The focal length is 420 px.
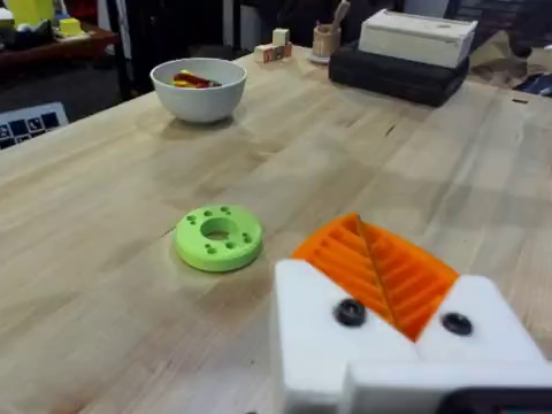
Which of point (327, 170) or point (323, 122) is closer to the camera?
point (327, 170)

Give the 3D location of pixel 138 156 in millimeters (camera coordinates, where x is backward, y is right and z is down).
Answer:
(-577, -192, -70)

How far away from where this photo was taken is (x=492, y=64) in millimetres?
1162

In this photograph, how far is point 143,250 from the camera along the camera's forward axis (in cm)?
42.3

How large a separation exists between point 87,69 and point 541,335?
153.90 inches

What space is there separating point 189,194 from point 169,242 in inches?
3.56

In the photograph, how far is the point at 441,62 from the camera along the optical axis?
79.2cm

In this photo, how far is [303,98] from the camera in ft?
2.592

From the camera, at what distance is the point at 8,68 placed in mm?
1279

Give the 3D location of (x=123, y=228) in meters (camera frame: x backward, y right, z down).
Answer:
(-0.450, -0.167, 0.023)

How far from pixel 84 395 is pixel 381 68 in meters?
0.719

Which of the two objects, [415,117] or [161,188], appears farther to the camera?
[415,117]

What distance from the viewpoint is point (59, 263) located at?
40.0cm

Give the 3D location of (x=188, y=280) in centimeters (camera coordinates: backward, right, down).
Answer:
(-39.3, -8.4, 6.9)

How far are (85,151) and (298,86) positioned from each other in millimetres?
433

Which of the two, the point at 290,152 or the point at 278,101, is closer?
the point at 290,152

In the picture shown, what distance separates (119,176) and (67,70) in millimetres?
3575

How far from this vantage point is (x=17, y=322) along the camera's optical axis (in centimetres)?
34.1

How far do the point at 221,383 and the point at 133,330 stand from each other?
89 millimetres

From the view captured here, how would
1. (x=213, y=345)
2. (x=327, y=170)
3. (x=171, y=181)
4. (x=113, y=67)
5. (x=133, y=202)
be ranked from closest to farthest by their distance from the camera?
(x=213, y=345) → (x=133, y=202) → (x=171, y=181) → (x=327, y=170) → (x=113, y=67)

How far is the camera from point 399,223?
1.587 ft

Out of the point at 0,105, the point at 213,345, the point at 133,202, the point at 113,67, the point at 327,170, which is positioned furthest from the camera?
the point at 113,67

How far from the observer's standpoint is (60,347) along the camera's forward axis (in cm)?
32.4
